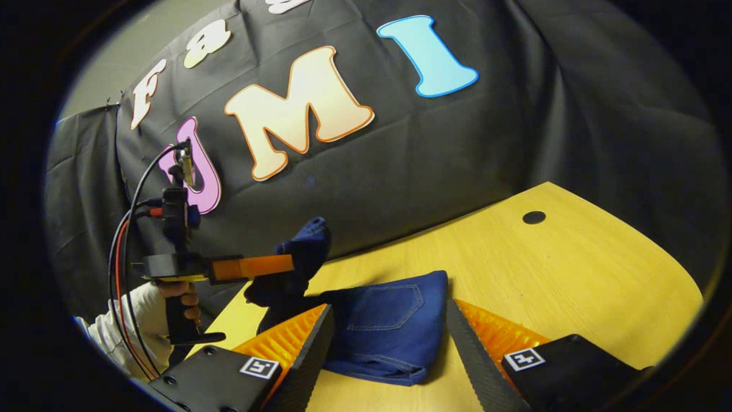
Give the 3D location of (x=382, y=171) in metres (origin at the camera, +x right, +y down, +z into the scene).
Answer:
(0.040, -0.096, 0.555)

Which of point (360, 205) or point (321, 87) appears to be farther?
point (360, 205)

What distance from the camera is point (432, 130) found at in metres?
0.500

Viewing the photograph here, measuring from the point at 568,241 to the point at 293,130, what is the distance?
0.664m

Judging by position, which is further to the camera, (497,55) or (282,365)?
(497,55)

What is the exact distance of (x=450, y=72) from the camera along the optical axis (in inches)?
17.07

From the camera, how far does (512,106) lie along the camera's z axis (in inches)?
17.96

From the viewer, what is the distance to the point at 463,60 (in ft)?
1.364

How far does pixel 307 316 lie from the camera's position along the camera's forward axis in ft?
0.407

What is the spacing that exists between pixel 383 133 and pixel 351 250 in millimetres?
390

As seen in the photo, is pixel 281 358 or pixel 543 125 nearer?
pixel 281 358

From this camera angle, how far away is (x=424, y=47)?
1.364 ft

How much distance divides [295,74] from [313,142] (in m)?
0.213

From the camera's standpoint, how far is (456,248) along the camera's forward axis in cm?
48.1

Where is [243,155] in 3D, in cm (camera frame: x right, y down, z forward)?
(-34.4, -15.7, 56.3)

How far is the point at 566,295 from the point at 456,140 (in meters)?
0.448

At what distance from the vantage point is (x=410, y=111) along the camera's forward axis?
1.597ft

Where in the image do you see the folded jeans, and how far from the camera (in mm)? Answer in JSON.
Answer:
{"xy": [386, 328], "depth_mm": 298}
